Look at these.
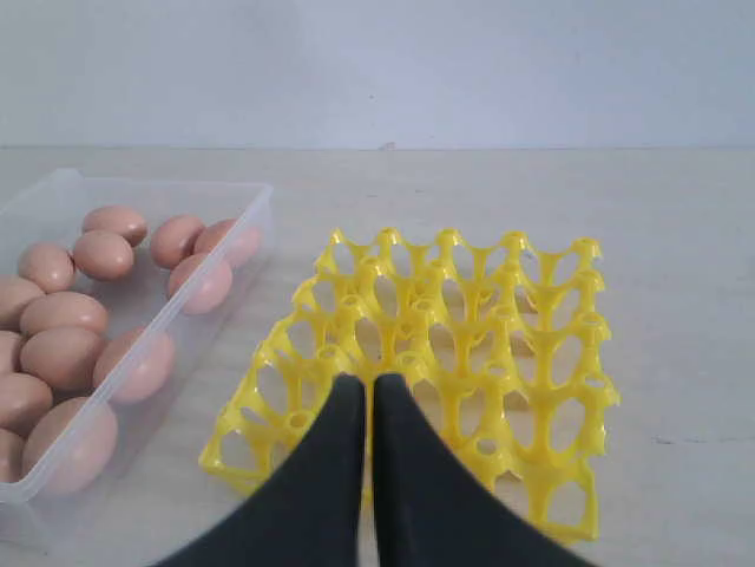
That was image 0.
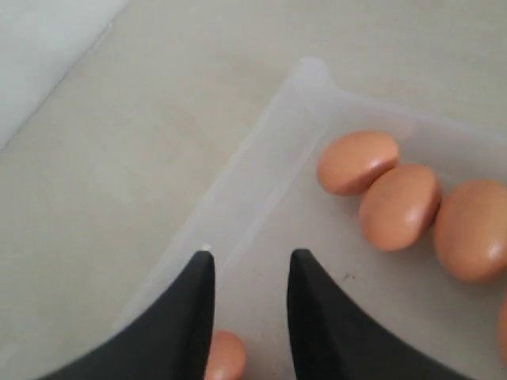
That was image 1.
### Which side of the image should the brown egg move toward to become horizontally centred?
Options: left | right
left

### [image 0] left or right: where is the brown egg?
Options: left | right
left

